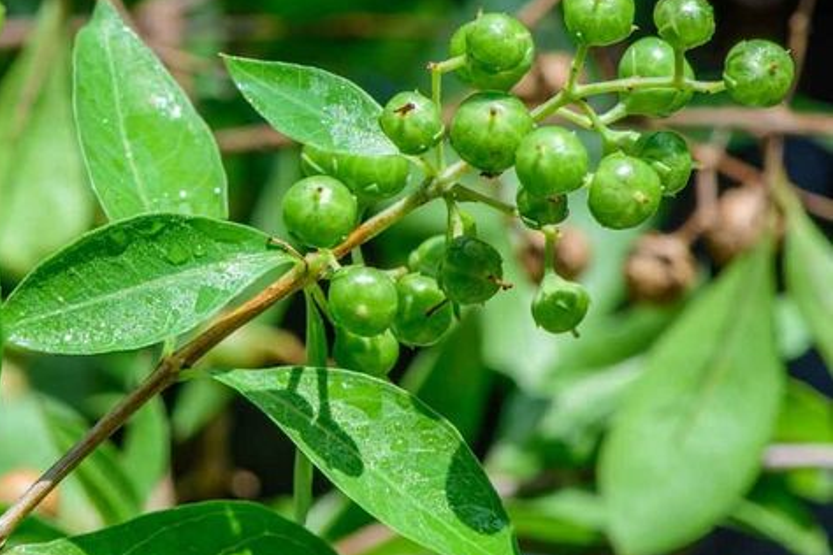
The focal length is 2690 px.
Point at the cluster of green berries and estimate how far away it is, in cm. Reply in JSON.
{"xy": [526, 153], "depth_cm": 17.0}
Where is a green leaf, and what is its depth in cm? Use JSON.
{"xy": [695, 417], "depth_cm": 24.7}
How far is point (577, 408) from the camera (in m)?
0.269
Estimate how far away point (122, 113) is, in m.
0.190
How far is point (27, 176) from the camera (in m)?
0.268
